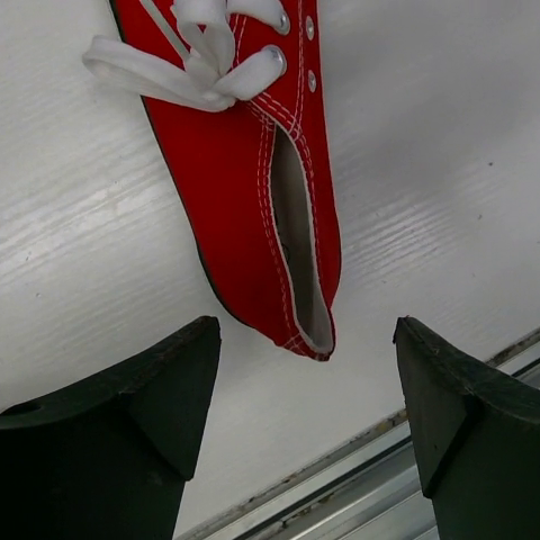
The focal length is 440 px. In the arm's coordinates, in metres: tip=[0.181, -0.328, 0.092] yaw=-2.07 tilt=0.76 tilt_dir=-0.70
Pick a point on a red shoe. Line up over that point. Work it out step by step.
Red shoe: at (236, 117)
Spot straight below the gripper: (300, 313)
Gap right in the picture: about -0.021 m
Gap up in the picture: about 0.073 m
Picture right, in the arm's axes = (cos(yaw), sin(yaw)) = (cos(-2.07), sin(-2.07)) = (-0.479, -0.878)
Picture up, in the arm's axes = (-sin(yaw), cos(yaw)) = (0.878, -0.479)
Move = gap right * picture right + gap up * picture up = -0.021 * (-0.479, -0.878) + 0.073 * (0.878, -0.479) = (0.074, -0.017) m
Goal = tip + move = (0.181, -0.328) + (0.074, -0.017) = (0.255, -0.345) m
Length of the move = sqrt(0.074^2 + (-0.017)^2) = 0.076 m
Lined up before moving (within 0.02 m)? 0.076 >= 0.02, so no
